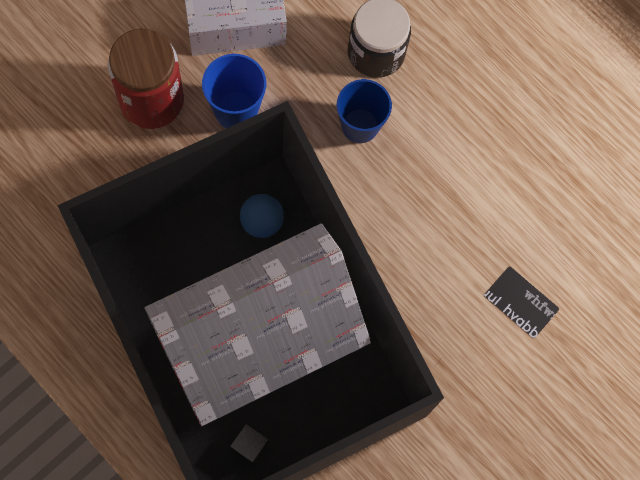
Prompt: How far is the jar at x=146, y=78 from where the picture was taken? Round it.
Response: approx. 1.5 m

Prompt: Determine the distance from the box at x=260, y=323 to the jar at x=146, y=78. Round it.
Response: approx. 0.4 m

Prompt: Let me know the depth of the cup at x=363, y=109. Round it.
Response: approx. 1.7 m

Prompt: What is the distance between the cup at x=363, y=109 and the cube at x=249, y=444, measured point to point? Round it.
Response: approx. 0.5 m

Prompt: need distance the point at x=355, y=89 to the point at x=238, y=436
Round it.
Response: approx. 0.5 m

